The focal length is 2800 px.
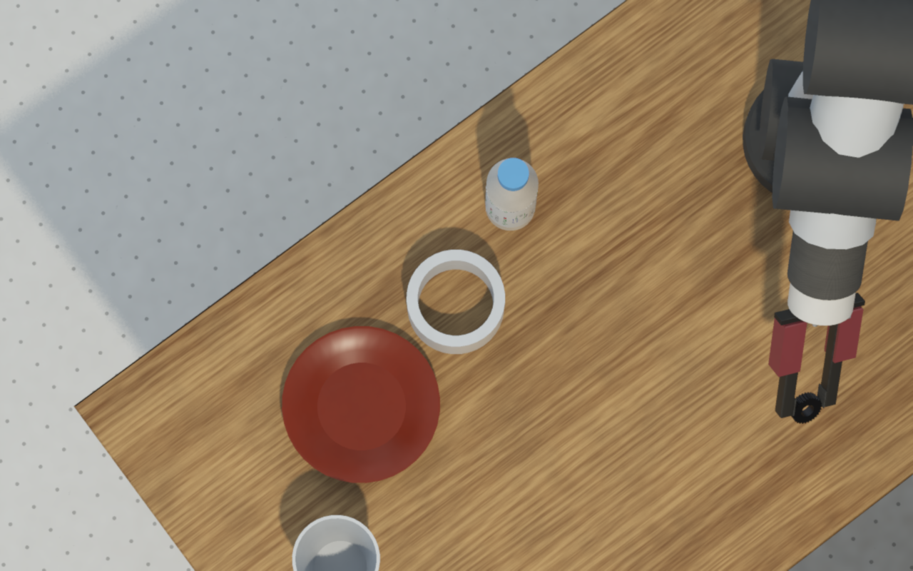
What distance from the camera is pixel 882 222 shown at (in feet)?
9.328

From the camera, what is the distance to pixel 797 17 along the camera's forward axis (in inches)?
113.47

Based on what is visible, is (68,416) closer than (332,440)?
No

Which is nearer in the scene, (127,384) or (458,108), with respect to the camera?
(127,384)

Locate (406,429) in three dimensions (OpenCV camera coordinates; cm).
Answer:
(-4.9, 14.3, 279.7)

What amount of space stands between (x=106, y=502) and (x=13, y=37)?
2.069 ft

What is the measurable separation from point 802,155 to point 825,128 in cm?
3.0

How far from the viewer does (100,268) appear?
364.5 cm

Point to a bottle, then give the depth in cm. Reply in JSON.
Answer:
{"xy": [511, 194], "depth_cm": 271.7}

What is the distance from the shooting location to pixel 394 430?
2.801 metres

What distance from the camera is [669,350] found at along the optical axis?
2819 millimetres

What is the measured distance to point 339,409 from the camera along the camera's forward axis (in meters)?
2.805

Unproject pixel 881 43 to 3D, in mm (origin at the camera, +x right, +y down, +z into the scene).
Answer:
(352, -200, 2319)

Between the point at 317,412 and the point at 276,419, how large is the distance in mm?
42

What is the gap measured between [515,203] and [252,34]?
1055 millimetres

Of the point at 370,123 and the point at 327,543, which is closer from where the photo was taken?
the point at 327,543

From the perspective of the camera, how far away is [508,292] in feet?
9.286

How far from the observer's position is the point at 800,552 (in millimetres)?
2783
